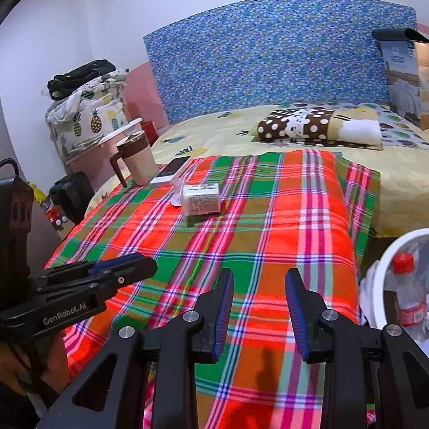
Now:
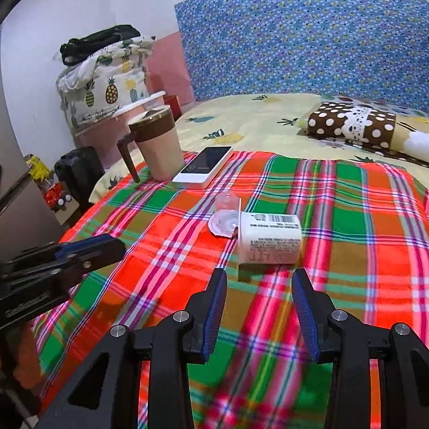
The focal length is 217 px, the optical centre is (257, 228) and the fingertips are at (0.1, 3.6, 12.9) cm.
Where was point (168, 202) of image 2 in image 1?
[146, 196]
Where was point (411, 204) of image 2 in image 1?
[317, 170]
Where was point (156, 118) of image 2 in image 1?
[135, 139]
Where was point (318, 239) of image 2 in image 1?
[238, 199]
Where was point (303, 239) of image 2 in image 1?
[228, 201]
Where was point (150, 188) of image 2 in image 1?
[135, 190]
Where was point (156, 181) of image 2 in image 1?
[138, 186]
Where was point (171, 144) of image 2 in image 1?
[148, 159]
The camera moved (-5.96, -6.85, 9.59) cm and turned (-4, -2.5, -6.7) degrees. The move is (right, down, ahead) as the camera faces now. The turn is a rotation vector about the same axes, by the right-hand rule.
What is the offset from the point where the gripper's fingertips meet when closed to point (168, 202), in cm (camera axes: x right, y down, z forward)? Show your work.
Same point in image 1: (146, 196)
Lens distortion: too large to triangulate
Depth by eye ≈ 24.0 cm
Right of the camera ≈ -10.5 cm
Down from the camera ≈ -3.1 cm
From the fingertips = (right, down, depth) − fingertips = (-10.5, -3.1, 24.0) − (0.1, 3.6, 12.9) = (-10.6, -6.7, 11.1) cm
Between the fingers? no
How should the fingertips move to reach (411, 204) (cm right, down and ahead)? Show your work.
Same point in image 1: (317, 170)
Lens distortion: too large to triangulate
Depth by eye ≈ 19.6 cm
Right of the camera ≈ 17.3 cm
Down from the camera ≈ -2.7 cm
From the fingertips = (right, down, depth) − fingertips = (17.3, -2.7, 19.6) − (0.1, 3.6, 12.9) = (17.2, -6.3, 6.7) cm
Between the fingers? no
